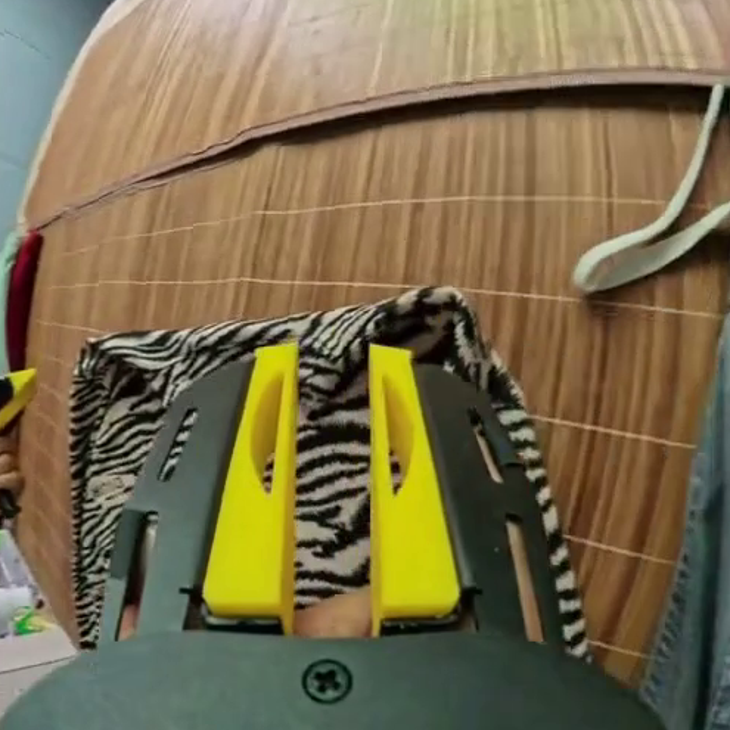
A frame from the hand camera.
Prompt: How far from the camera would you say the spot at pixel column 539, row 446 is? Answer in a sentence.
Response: From the viewpoint of this photo, the spot at pixel column 539, row 446 is 22.8 centimetres away.

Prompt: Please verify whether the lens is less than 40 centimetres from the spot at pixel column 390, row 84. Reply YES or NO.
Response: YES

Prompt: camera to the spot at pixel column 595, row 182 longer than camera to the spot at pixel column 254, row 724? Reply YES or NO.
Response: YES

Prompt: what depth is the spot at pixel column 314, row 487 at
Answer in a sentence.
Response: The depth of the spot at pixel column 314, row 487 is 24.1 centimetres.

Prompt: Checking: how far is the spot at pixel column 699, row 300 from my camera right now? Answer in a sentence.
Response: The range from the camera to the spot at pixel column 699, row 300 is 18.6 centimetres.

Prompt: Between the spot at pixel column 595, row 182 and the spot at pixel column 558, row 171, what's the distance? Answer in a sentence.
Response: The distance of the spot at pixel column 595, row 182 from the spot at pixel column 558, row 171 is about 2.4 centimetres.

